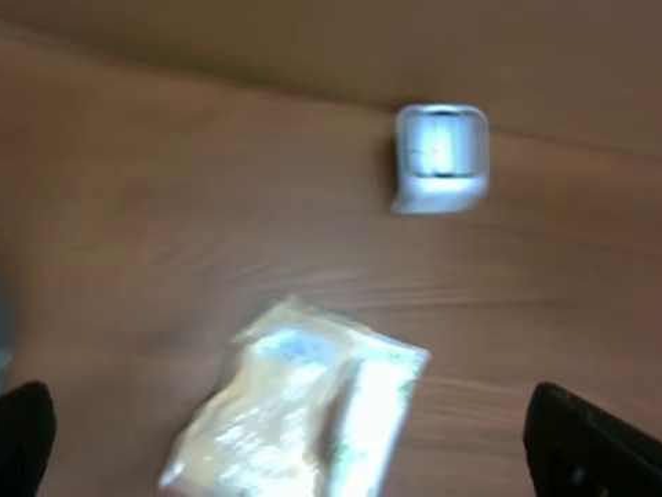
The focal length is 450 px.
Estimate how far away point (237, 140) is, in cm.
60.6
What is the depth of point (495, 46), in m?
0.54
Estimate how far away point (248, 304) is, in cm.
53.7
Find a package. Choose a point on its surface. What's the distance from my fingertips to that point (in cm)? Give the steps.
Where the fingertips would meet: pixel (277, 408), depth ≈ 9.5 cm
Package: pixel (324, 378), depth ≈ 49.9 cm
Forward = object depth - fingertip depth = 49.9 - 9.5 = 40.4 cm
Right of the fingertips ≈ 4.9 cm
Down from the fingertips ≈ 10.9 cm
Total distance = sqrt(forward^2 + right^2 + down^2) = sqrt(40.4^2 + 4.9^2 + 10.9^2) = 42.1 cm
